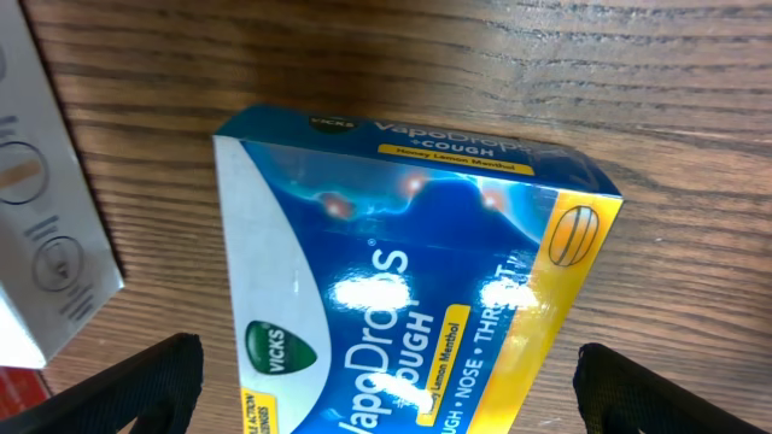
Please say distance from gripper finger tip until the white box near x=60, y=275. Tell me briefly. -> About 9.0 centimeters from the white box.
